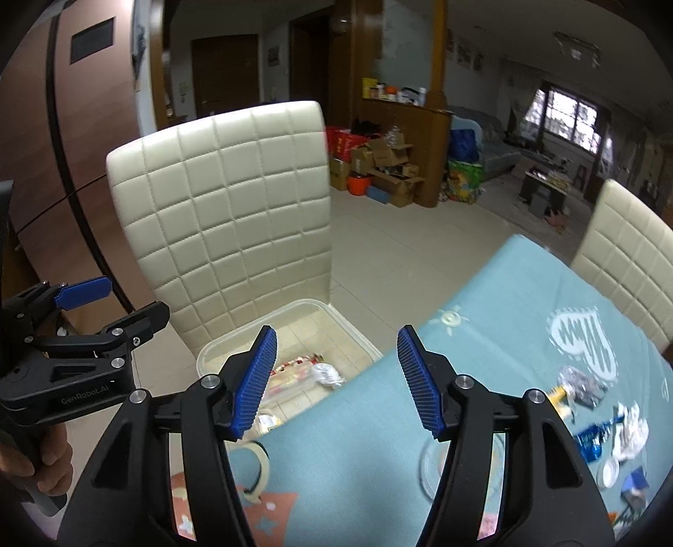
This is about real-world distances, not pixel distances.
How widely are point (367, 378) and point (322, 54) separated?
12.130 ft

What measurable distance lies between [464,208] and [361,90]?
1.490 m

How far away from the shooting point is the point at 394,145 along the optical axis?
1.892 metres

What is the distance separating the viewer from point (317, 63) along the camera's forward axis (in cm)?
257.6

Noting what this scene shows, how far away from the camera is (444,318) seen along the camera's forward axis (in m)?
0.282

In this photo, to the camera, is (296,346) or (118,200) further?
(296,346)

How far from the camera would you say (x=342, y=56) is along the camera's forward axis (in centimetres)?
185.3

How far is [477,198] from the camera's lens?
2401 mm

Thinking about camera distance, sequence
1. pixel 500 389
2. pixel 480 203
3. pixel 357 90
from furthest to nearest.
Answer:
1. pixel 480 203
2. pixel 357 90
3. pixel 500 389

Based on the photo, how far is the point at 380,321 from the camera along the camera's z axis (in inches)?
48.35

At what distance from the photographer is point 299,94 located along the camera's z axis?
2804mm

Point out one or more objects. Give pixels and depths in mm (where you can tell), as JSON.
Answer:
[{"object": "clear lid", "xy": [433, 467]}, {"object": "bin", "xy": [252, 336]}, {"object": "blue tablecloth", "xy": [483, 349], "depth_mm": 245}]

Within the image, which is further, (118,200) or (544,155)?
(544,155)

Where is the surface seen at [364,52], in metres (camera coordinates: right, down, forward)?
(0.262, -2.021, 1.774)

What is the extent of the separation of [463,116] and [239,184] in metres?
4.025

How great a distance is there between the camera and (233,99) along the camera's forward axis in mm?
3025

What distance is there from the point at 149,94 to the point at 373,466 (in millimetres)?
1996

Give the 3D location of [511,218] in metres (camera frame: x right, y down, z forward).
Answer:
(1.745, -0.511, 2.119)
